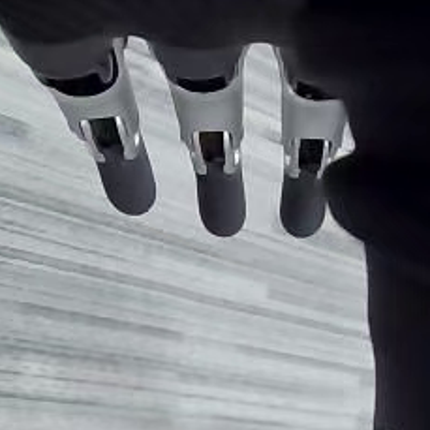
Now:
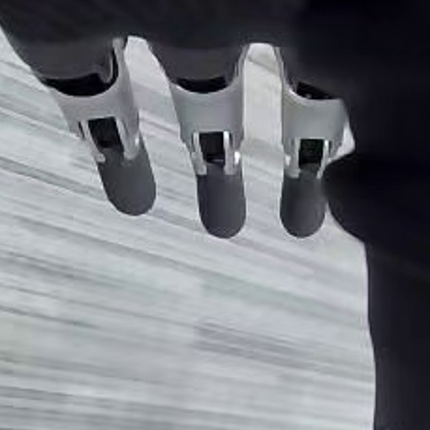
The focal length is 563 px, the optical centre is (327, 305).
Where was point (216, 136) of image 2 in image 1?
on the gripper
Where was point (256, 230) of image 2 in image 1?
hidden
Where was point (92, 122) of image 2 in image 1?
on the gripper
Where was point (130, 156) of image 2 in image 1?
on the gripper
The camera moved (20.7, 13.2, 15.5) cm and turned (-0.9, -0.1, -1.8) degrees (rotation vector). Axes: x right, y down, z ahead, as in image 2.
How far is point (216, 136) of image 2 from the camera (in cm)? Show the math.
In image 1: it moves with the camera, so can't triangulate
Depth ≈ 16.1 cm
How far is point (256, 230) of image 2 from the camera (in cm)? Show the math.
In image 1: hidden, so can't triangulate
Depth ≈ 69.0 cm
